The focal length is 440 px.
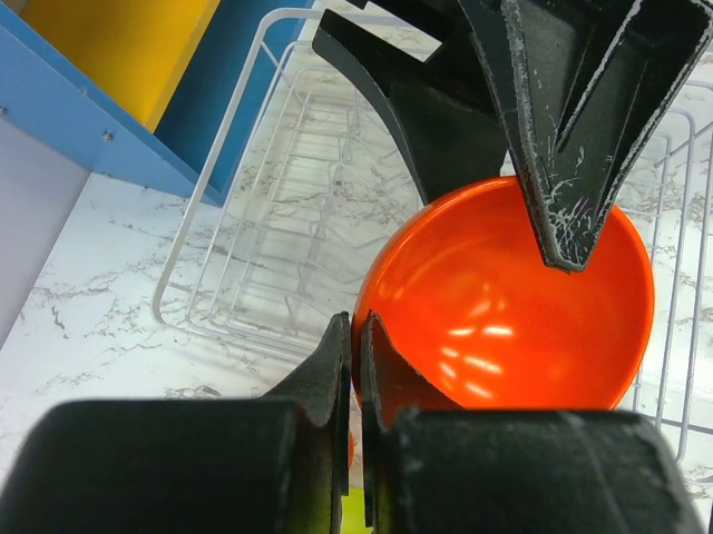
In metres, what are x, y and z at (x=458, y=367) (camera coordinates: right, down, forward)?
(0.039, 0.041, 0.180)

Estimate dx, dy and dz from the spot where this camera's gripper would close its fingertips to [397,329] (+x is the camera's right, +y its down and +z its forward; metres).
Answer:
(0.015, 0.005, 0.017)

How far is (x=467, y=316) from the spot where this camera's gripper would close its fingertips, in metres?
0.053

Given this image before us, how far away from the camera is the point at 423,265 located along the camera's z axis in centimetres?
16.5

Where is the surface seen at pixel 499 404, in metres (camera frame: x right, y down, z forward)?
(0.056, 0.055, 0.177)

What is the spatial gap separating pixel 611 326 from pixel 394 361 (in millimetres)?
111

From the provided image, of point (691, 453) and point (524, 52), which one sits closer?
point (524, 52)

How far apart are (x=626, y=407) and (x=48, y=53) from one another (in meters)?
0.499

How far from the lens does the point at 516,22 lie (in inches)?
4.44

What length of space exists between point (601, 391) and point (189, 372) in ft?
1.276

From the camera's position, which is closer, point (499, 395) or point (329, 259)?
point (499, 395)

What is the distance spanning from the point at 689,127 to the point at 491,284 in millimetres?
384

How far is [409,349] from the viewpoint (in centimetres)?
17.1

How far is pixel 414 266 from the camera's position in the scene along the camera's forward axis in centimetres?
16.3

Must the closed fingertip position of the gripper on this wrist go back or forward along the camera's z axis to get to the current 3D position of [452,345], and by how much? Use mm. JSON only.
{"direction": "forward", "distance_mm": 30}

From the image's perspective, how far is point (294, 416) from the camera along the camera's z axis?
0.039 meters

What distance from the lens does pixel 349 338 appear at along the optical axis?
12.1 cm

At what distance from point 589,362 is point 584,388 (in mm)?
11

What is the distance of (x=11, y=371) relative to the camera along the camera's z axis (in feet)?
1.583

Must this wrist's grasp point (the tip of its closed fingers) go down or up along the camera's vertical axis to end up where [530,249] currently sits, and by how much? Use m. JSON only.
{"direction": "up", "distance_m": 0.026}

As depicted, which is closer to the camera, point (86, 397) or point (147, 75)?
point (147, 75)

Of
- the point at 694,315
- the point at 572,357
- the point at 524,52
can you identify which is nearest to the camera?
the point at 524,52

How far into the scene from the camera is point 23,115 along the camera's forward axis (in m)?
0.402

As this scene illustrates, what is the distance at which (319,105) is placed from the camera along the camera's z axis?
50.3 cm

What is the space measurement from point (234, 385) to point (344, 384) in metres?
0.377

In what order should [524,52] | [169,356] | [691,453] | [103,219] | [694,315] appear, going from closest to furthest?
[524,52]
[691,453]
[694,315]
[169,356]
[103,219]

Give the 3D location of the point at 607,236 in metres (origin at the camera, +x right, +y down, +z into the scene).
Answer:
(0.086, -0.011, 0.152)
